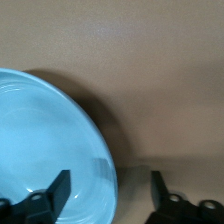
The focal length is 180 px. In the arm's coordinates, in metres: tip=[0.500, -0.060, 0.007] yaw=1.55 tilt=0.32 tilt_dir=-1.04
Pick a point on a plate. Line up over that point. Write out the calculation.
Plate: at (29, 140)
Where the gripper would land: (112, 178)
Error right in the image ≈ -0.093 m
Error up in the image ≈ 0.023 m
Image right, in the arm's axes = (cos(yaw), sin(yaw)) = (cos(1.55), sin(1.55)) = (0.021, 1.000)
Image up, in the arm's axes = (-sin(yaw), cos(yaw)) = (-1.000, 0.021)
Move = error right · image right + error up · image up = -0.093 · (0.021, 1.000) + 0.023 · (-1.000, 0.021) = (-0.025, -0.093) m
New position = tip + move = (0.500, -0.060) + (-0.025, -0.093) = (0.475, -0.153) m
Length of the move = √((-0.025)² + (-0.093)²) = 0.096 m
Lined up before moving (within 0.02 m)? 0.096 ≥ 0.02, so no
